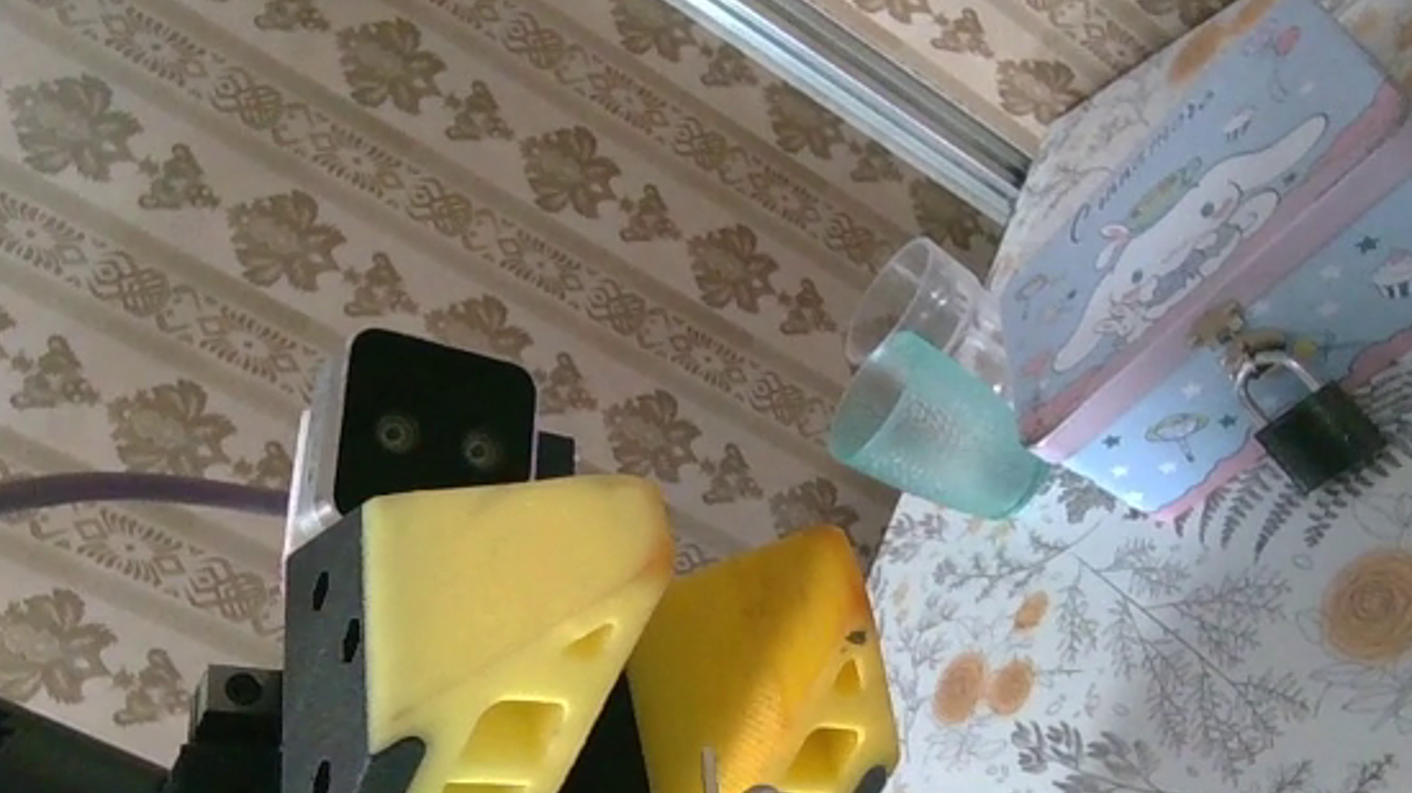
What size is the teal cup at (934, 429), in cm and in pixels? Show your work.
True size ≈ 11.6 cm
Endpoints: (850, 382), (1038, 489)
Size in the image = √((1038 - 850)² + (489 - 382)²) = 216 px
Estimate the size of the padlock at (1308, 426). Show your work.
True size ≈ 5.3 cm
Endpoints: (1243, 361), (1352, 470)
Size in the image = √((1352 - 1243)² + (470 - 361)²) = 154 px
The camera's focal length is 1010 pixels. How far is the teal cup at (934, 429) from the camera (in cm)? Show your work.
Distance from the camera = focal length · true size / size in the image = 1010 · 11.6 / 216 = 54.2 cm
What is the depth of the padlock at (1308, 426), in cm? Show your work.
Distance from the camera = focal length · true size / size in the image = 1010 · 5.3 / 154 = 34.8 cm
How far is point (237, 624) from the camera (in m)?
0.61
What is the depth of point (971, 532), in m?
0.57
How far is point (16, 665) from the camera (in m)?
0.57
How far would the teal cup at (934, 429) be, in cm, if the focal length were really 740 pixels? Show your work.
Distance from the camera = focal length · true size / size in the image = 740 · 11.6 / 216 = 39.7 cm
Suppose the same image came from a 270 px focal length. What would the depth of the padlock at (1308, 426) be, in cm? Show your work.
Distance from the camera = focal length · true size / size in the image = 270 · 5.3 / 154 = 9.3 cm
